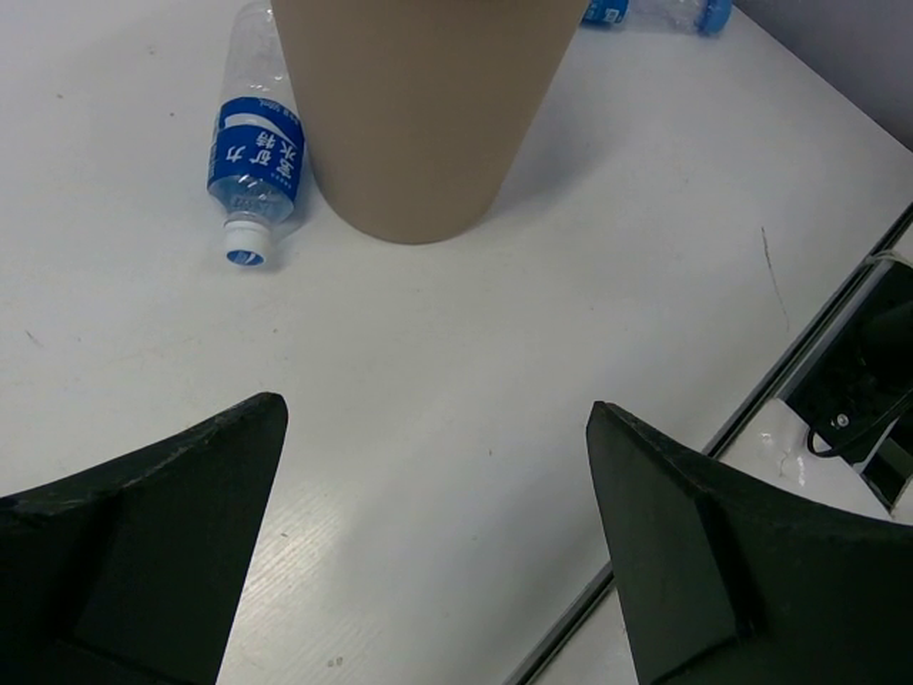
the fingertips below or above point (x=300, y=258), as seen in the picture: Below.
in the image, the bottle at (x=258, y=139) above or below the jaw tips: Above.
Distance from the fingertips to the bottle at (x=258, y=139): 12.8 in.
